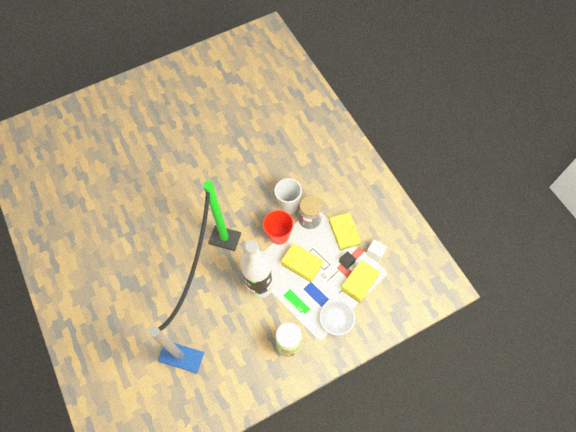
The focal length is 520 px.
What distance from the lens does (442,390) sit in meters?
1.965

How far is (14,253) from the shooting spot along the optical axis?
2.227 meters

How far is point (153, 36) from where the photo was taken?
273.9 centimetres

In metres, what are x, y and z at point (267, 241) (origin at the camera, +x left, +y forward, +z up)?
(0.061, 1.560, -0.076)

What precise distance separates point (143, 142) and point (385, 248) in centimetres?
85.1

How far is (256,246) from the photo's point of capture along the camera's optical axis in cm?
122.9

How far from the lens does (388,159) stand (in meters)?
2.399

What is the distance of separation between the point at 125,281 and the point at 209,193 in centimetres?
44.1

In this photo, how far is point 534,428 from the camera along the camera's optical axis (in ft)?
6.249

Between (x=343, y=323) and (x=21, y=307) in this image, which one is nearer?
(x=343, y=323)

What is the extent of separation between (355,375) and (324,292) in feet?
2.143

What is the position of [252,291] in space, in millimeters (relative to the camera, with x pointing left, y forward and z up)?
(98, 1435, -206)

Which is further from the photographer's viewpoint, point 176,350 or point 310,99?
point 310,99

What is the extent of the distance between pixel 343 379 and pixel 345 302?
636 mm

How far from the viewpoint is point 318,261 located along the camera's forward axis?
4.895 feet

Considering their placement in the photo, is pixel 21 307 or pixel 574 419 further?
pixel 21 307

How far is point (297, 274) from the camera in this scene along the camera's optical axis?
1.510 m
